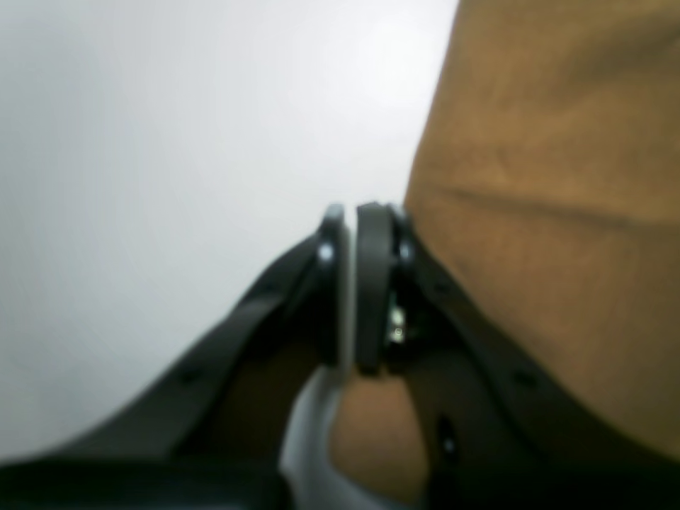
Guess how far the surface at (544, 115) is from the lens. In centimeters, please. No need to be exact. 10 centimetres
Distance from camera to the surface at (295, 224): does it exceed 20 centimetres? no
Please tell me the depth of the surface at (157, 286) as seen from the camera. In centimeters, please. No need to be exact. 13 centimetres
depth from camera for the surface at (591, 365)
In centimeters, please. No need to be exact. 10 centimetres
